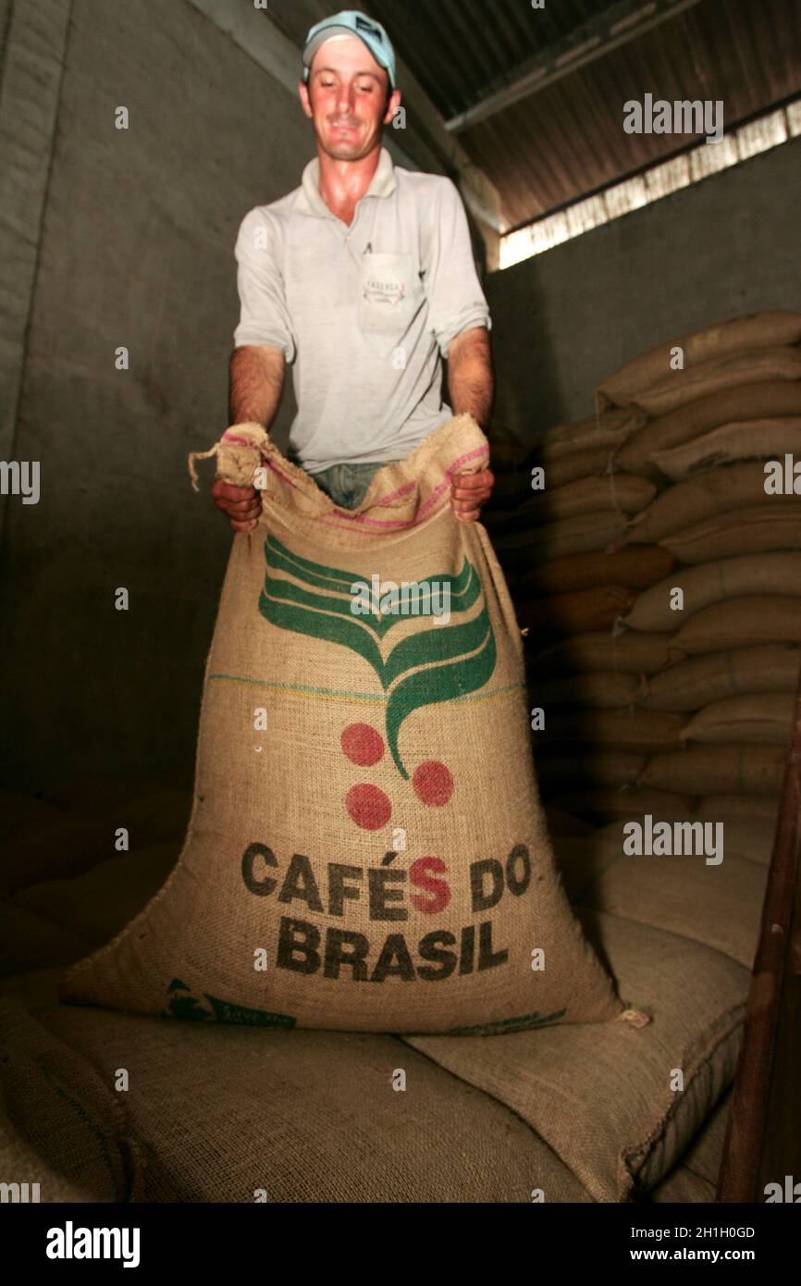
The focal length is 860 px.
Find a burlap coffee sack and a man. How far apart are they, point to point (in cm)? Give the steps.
Burlap coffee sack: pixel (359, 781), depth ≈ 119.6 cm
Man: pixel (359, 292), depth ≈ 171.6 cm
Difference in the image plane ≈ 89.1 cm
Depth difference = 171.6 - 119.6 = 52.0 cm
Distance = √(difference in the image plane² + depth difference²) = √(89.1² + 52.0²) = 103.2 cm
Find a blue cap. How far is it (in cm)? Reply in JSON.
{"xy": [351, 29], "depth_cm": 165.7}
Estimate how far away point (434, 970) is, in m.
1.175
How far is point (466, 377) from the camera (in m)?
1.630
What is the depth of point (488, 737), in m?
1.266
